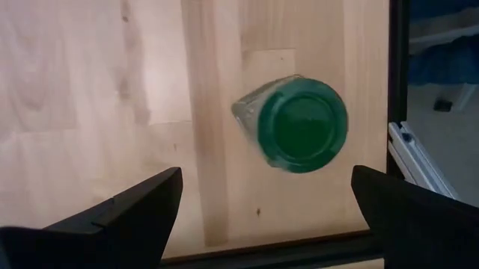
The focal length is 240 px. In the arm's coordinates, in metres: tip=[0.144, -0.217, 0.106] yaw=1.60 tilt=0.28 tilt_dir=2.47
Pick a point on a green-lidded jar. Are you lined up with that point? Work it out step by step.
Green-lidded jar: at (292, 114)
Spot straight below the gripper: (230, 142)
Error right in the image ≈ 0.014 m
Error up in the image ≈ 0.030 m
Image right, in the arm's axes = (cos(yaw), sin(yaw)) = (cos(1.60), sin(1.60)) = (-0.029, 1.000)
Image up, in the arm's axes = (-sin(yaw), cos(yaw)) = (-1.000, -0.029)
Move = error right · image right + error up · image up = 0.014 · (-0.029, 1.000) + 0.030 · (-1.000, -0.029) = (-0.030, 0.013) m
Goal = tip + move = (0.144, -0.217) + (-0.030, 0.013) = (0.114, -0.204) m
Length of the move = √((-0.030)² + 0.013²) = 0.033 m
Lined up (within 0.02 m)? 0.033 ≥ 0.02, so no
